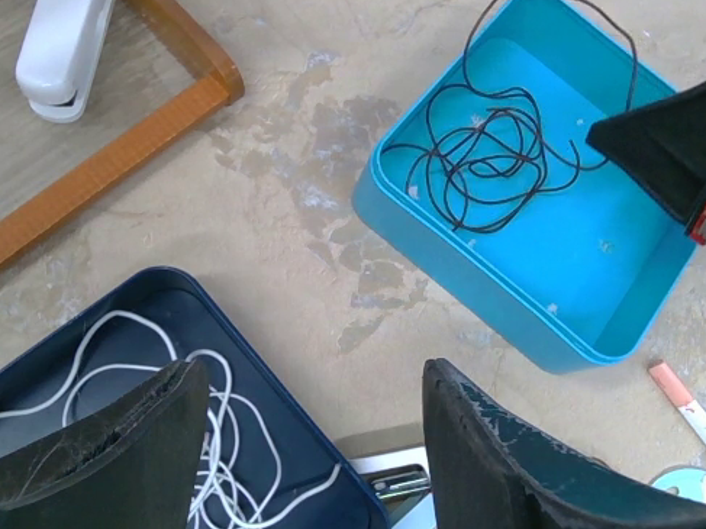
Where along the depth axis is the white stapler at [67, 23], counting from the camera? Tell me briefly.
Estimated at 33.4 centimeters.

Where along the depth axis is the dark blue tray at [331, 515], counting from the camera? Tell me briefly.
Estimated at 33.9 centimeters.

Where along the depth axis is point [477, 186], counting from the camera? Tell me briefly.
Estimated at 41.6 centimeters.

Where along the depth axis is point [563, 319], counting from the camera? Tell me briefly.
Estimated at 40.3 centimeters.

Where along the depth axis is point [684, 42], counting from the camera? Tell me briefly.
Estimated at 48.8 centimeters.

Where along the depth axis is point [684, 222], counting from the camera? Tell me briefly.
Estimated at 28.7 centimeters.

what is distance between the dark blue tray at [331, 515] and the white stapler at [67, 23]
Tell me briefly.
The distance is about 30.3 centimeters.

